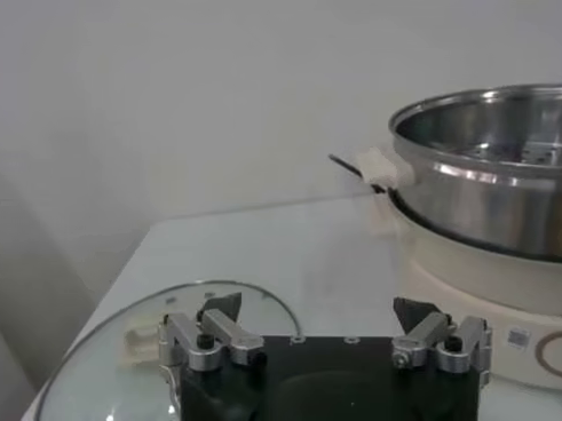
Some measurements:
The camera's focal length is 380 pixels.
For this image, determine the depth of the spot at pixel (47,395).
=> 40.9 cm
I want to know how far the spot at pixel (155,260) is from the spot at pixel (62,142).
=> 28.9 cm
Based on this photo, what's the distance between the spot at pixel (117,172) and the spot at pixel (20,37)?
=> 25.6 cm
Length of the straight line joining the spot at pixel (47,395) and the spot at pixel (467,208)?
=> 45.6 cm
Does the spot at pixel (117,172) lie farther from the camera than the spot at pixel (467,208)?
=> Yes
